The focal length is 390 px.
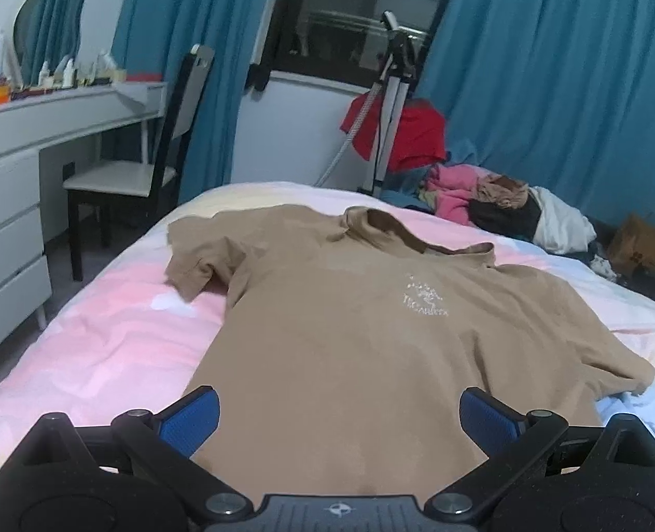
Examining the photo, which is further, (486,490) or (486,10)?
(486,10)

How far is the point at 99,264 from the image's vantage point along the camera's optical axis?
58.01 inches

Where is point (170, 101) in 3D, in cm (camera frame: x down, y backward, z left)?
(-56.1, -114.3, 52.6)

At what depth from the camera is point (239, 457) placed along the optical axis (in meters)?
0.228

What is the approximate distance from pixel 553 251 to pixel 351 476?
1.280m

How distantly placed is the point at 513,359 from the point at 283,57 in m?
1.774

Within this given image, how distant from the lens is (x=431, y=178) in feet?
4.873

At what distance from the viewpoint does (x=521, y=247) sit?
2.345 ft

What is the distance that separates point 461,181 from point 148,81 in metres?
1.456

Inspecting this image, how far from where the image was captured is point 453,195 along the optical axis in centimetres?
140.5

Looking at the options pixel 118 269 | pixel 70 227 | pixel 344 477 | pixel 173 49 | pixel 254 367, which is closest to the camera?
pixel 344 477

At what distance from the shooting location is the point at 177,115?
3.836 ft

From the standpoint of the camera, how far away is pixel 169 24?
1.469 m

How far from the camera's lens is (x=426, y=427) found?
0.281 meters

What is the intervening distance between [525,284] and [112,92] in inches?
55.97

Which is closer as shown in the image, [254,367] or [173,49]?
[254,367]

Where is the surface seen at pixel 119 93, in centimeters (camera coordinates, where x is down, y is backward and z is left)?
(-66.2, -119.4, 78.1)
